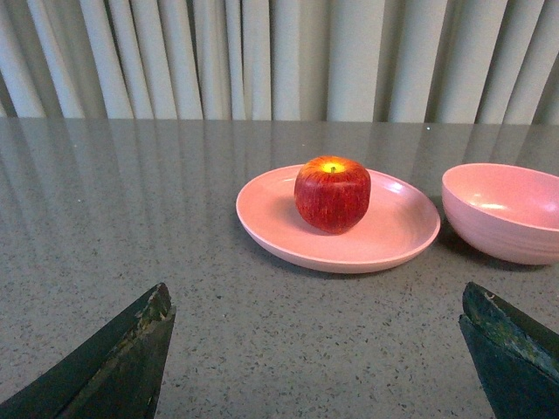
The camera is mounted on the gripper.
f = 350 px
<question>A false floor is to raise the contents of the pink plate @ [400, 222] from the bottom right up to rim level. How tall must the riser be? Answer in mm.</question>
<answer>24</answer>
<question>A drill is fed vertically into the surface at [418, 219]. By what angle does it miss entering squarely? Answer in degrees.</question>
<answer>44</answer>
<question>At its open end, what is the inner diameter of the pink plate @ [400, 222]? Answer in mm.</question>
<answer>183</answer>
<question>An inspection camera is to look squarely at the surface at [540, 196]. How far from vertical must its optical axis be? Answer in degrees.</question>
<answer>75</answer>
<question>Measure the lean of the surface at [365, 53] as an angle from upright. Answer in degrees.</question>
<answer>6</answer>
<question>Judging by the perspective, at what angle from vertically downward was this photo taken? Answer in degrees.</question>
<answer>62</answer>
